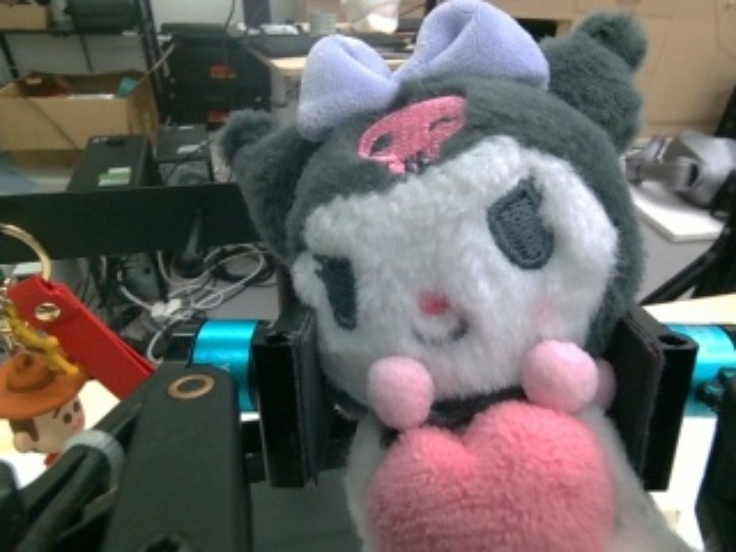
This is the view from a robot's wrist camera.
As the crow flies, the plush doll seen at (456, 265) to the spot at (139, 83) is 2514 mm.
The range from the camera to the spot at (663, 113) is 2748 mm.
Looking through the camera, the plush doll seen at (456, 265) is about 73 mm away.
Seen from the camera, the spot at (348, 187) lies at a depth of 80 mm.
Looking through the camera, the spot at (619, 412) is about 77 mm away.
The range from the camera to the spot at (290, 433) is 79 mm.
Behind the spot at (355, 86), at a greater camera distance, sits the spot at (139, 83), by 2139 mm.
